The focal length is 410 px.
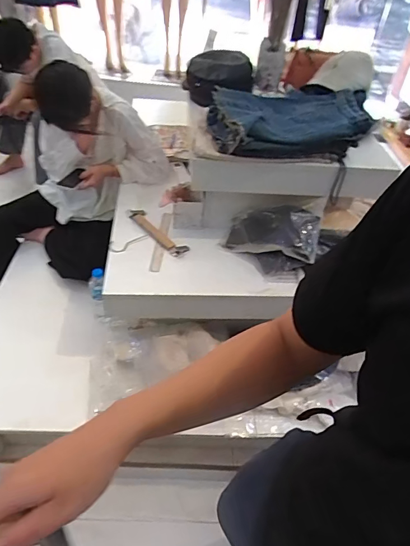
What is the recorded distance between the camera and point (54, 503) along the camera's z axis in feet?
1.03

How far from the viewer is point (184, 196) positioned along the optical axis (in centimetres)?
130.1

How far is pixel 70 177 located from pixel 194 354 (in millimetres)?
786

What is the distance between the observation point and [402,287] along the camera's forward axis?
0.914 feet

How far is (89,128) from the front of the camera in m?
1.31

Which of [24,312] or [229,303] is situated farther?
[24,312]

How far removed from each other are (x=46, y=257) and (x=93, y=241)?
22.9 centimetres

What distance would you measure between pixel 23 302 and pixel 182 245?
0.60 metres

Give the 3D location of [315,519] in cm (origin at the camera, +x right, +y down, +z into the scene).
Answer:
(10.0, 22.3, 37.2)

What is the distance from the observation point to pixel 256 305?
1.18m

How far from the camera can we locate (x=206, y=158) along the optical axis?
110.2 cm

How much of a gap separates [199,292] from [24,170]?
6.333 ft

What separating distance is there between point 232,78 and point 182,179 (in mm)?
386

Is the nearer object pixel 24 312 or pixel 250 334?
pixel 250 334

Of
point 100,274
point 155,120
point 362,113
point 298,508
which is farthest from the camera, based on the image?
point 155,120

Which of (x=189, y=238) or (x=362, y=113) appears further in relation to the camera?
(x=189, y=238)

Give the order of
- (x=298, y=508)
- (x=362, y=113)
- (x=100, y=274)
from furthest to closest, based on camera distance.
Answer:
(x=100, y=274), (x=362, y=113), (x=298, y=508)

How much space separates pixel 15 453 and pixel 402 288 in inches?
55.67

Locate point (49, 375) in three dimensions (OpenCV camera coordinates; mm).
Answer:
(-469, 308, 1240)

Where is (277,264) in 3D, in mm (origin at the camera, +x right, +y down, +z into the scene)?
(211, -25, 1198)

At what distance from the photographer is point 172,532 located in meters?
1.21

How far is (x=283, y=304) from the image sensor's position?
3.833ft

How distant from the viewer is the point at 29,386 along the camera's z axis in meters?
1.20
